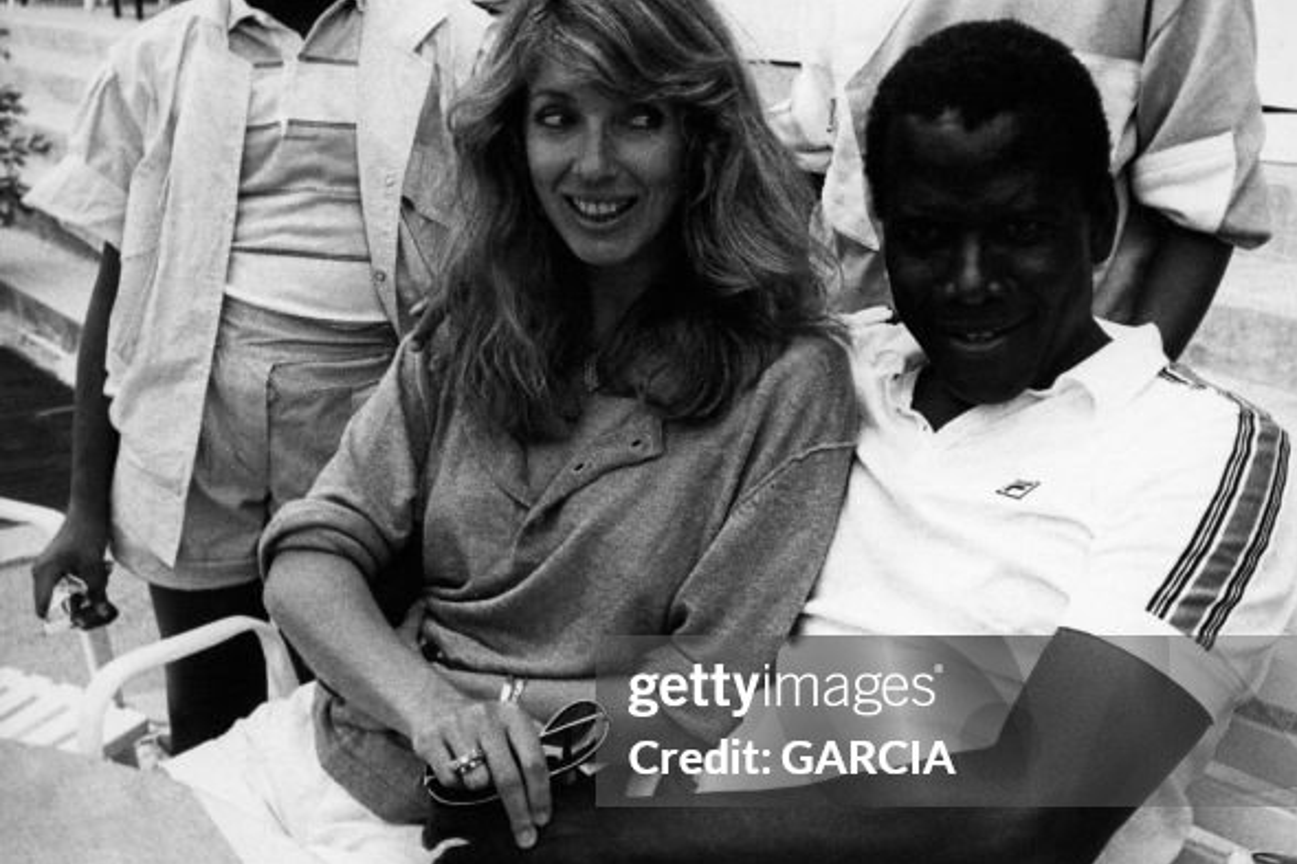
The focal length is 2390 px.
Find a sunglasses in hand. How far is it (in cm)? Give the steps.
Pixel: (557, 748)
Edge pixels: (436, 805), (607, 724)
Size in the image = sqrt((607 - 436)**2 + (805 - 724)**2) = 189 px
True size ~ 14.9 cm
Depth = focal length * true size / size in the image = 2390 * 14.9 / 189 = 188.4 cm
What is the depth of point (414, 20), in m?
2.211
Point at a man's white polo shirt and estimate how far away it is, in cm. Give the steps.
Pixel: (1071, 541)
Edge pixels: (851, 326), (1247, 691)
Size in the image = sqrt((1247 - 851)**2 + (691 - 326)**2) = 539 px
True size ~ 40.5 cm
Depth = focal length * true size / size in the image = 2390 * 40.5 / 539 = 179.6 cm
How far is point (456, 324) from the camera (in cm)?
198.1
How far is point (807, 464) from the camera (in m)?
1.900
